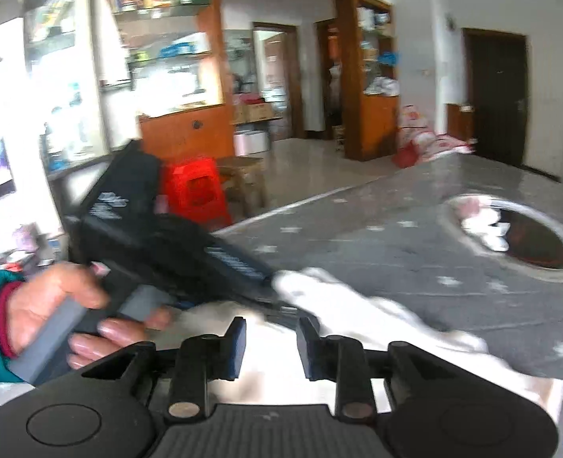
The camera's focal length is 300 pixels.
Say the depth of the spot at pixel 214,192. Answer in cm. Estimated at 185.7 cm.
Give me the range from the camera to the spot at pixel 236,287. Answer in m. Roughly 0.159 m from the viewpoint.
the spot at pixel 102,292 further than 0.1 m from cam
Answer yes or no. Yes
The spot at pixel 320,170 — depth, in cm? 310.4 cm from the camera.
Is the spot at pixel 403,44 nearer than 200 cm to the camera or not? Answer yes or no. No
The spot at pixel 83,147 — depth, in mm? Approximately 1269 mm.
